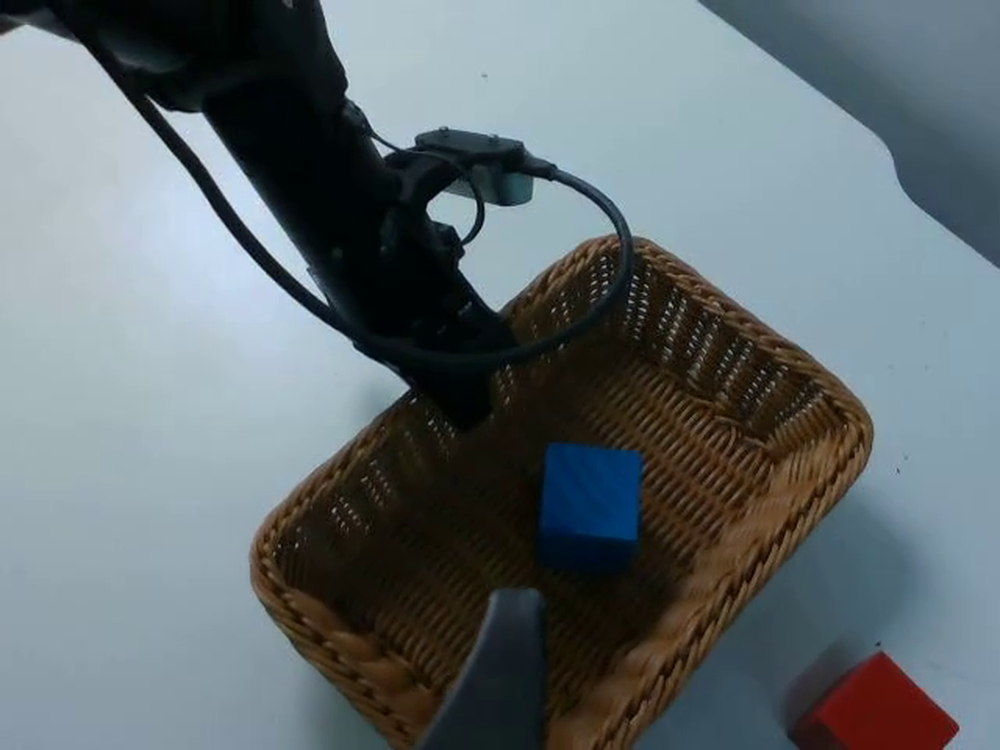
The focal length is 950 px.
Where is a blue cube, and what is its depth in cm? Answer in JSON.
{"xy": [588, 524], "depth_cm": 47.3}
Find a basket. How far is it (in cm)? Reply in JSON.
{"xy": [383, 555], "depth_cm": 51.9}
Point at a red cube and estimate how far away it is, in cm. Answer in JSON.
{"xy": [877, 710], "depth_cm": 45.0}
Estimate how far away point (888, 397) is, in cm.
59.2
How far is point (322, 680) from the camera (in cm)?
49.7
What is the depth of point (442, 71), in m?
0.714
